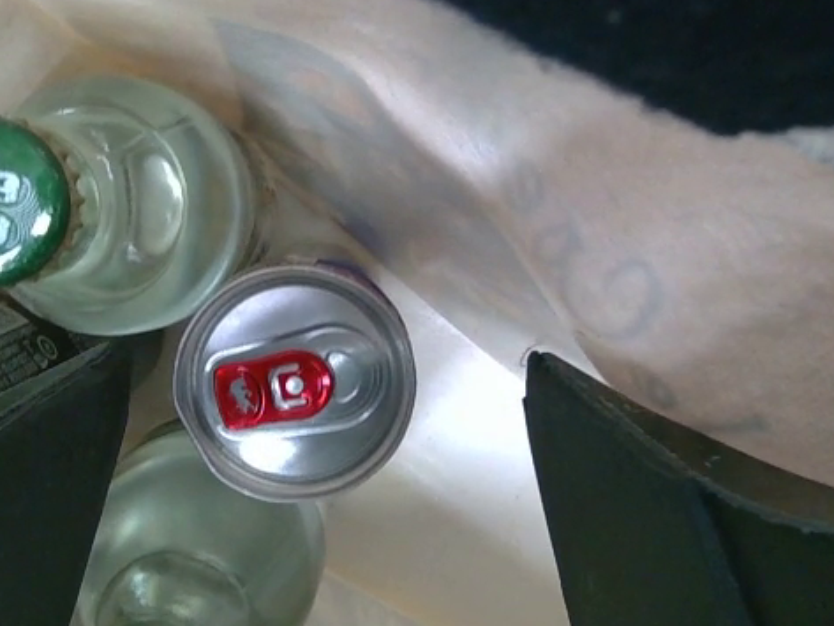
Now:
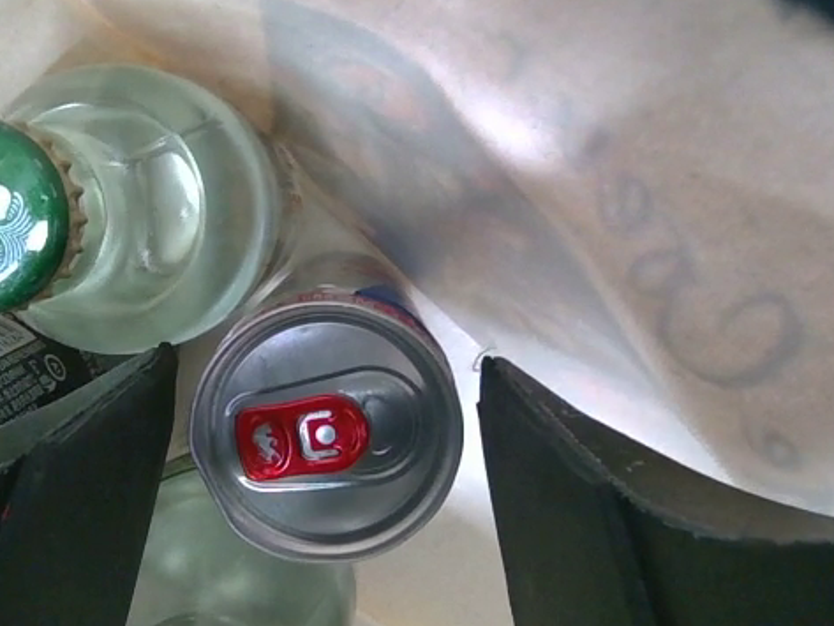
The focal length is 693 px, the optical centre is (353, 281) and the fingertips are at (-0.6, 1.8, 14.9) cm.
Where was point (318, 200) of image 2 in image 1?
[290, 190]
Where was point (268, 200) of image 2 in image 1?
[243, 190]
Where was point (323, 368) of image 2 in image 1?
[292, 325]
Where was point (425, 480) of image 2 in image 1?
[383, 426]
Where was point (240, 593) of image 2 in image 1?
[215, 531]
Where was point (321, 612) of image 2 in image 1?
[292, 549]
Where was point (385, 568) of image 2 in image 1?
[353, 527]
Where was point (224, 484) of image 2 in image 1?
[205, 432]
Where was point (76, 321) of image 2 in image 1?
[67, 304]
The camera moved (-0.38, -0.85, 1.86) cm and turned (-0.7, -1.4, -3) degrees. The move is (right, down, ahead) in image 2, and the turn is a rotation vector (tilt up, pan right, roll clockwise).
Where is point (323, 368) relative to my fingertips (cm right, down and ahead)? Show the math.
Match in image 1: (292, 325)
Lens distortion: small
With the camera's turn undone = (292, 325) rotated by (0.7, 1.4, 3) degrees = (307, 314)
Shift in y = 314 - 368 = -54 px
Pixels from centre = 314 - 281 = 33 px
Depth = (focal length * move down - pixels from centre * move ahead) / shift = (693 * (-0.85) - 33 * 1.86) / (-54) = (-589.05 - 61.38) / (-54) = -650.43 / (-54) = 12.0 cm
Right of the camera = (x - centre x) * depth / focal length = (323 - 353) * 12.0 / 693 = -0.5 cm
Down from the camera = (y - centre y) * depth / focal length = (368 - 281) * 12.0 / 693 = 1.5 cm
From the fingertips = (right, down, depth) - fingertips = (-0.5, 1.5, 12.0) - (-0.6, 1.8, 14.9) = (0.1, -0.3, -2.9) cm
Between the fingers? no
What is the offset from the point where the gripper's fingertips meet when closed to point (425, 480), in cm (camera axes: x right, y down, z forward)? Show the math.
Match in image 1: (383, 426)
Lens distortion: small
With the camera's turn undone = (383, 426) rotated by (0.7, 1.4, 3) degrees = (392, 419)
Shift in y = 419 - 480 = -61 px
Pixels from centre = 419 - 281 = 138 px
Depth = (focal length * move down - pixels from centre * move ahead) / shift = (693 * (-0.85) - 138 * 1.86) / (-61) = (-589.05 - 256.68) / (-61) = -845.73 / (-61) = 13.9 cm
Right of the camera = (x - centre x) * depth / focal length = (425 - 353) * 13.9 / 693 = 1.4 cm
Down from the camera = (y - centre y) * depth / focal length = (480 - 281) * 13.9 / 693 = 4.0 cm
From the fingertips = (right, down, depth) - fingertips = (1.4, 4.0, 13.9) - (-0.6, 1.8, 14.9) = (2.0, 2.2, -1.0) cm
Between the fingers? maybe
